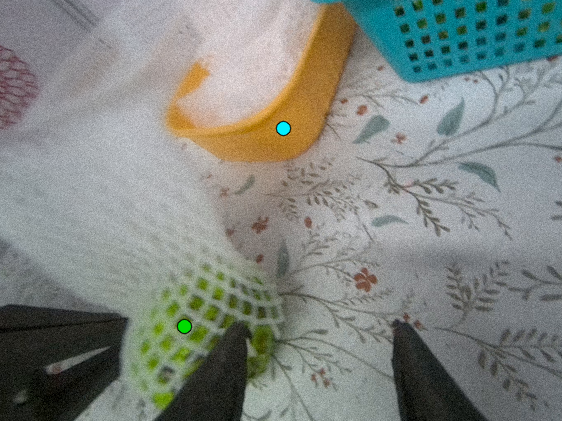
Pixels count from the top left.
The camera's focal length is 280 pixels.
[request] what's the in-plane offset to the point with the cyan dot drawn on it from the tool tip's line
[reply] Shift 3 centimeters to the left and 3 centimeters up.
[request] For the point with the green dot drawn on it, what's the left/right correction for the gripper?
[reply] Something like 6 centimeters to the left.
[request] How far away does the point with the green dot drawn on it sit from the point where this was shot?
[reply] Estimated at 12 centimeters.
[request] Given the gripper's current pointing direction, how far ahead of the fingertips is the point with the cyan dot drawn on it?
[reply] About 15 centimeters along the axis.
